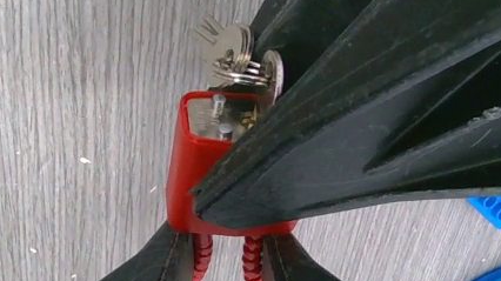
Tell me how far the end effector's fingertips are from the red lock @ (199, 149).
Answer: 41 millimetres
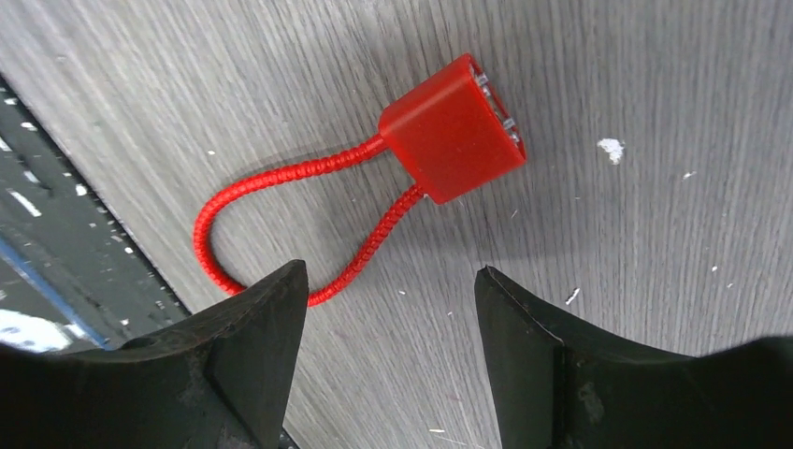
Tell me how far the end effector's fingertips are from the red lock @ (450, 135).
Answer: 59 millimetres
